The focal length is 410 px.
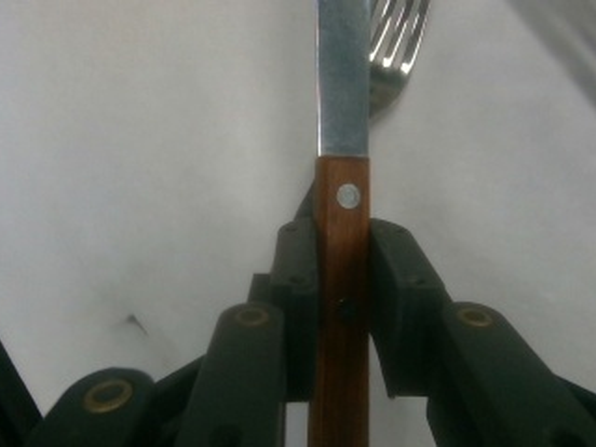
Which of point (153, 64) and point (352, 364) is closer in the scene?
point (352, 364)

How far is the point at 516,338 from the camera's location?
6.3 cm

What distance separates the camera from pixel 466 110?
0.141 metres

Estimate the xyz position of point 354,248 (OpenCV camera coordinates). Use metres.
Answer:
(0.013, 0.006, 0.090)

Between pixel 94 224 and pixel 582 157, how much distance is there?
174 mm

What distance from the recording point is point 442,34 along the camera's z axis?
0.471 feet

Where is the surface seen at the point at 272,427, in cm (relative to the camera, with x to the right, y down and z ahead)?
(-0.3, 2.4, 4.7)

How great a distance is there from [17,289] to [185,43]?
0.362 ft

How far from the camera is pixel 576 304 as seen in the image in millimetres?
132

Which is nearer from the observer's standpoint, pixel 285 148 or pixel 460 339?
pixel 460 339

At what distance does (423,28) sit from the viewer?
14.4cm

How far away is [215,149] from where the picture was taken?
0.147 meters

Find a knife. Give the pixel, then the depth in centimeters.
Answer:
(343, 140), 8.9 centimeters

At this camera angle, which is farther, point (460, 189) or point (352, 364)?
point (460, 189)

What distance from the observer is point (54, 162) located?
0.499 ft

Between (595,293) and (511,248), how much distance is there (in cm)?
3.0

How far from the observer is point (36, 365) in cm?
14.7

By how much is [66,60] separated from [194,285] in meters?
0.100
